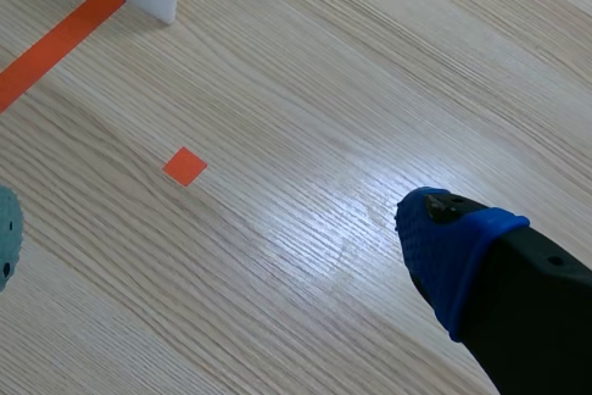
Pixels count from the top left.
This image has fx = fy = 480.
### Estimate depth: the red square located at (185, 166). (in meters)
Approx. 0.293 meters.

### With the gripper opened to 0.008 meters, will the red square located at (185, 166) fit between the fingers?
Nope.

